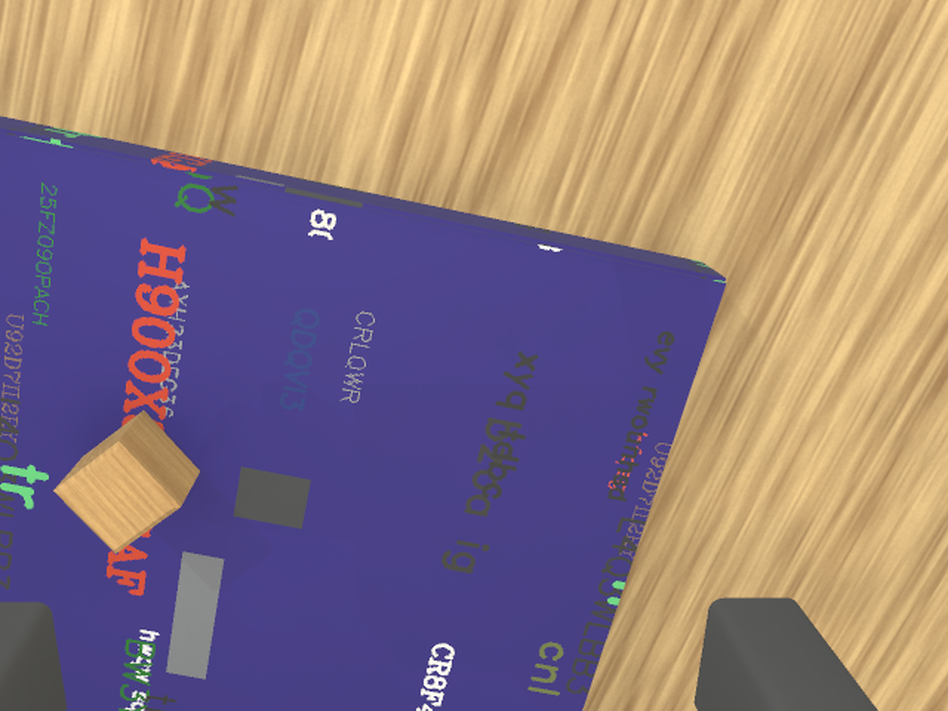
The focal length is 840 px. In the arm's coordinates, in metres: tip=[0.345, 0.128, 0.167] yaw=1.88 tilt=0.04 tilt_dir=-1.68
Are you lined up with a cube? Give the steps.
Cube: pixel (129, 482)
Going straight down, the gripper lands at: (401, 350)
Offset right in the picture: about -0.061 m
Offset up in the picture: about -0.024 m
Picture right, in the arm's axes = (cos(yaw), sin(yaw)) = (cos(1.88), sin(1.88)) = (-0.304, 0.953)
Picture up, in the arm's axes = (-sin(yaw), cos(yaw)) = (-0.953, -0.304)
Move = offset right * picture right + offset up * picture up = -0.061 * (-0.304, 0.953) + (-0.024) * (-0.953, -0.304) = (0.041, -0.051) m
New position = tip + move = (0.345, 0.128) + (0.041, -0.051) = (0.386, 0.077) m
Length of the move = sqrt(0.041^2 + (-0.051)^2) = 0.065 m
Lined up (within 0.02 m)? 0.065 >= 0.02, so no
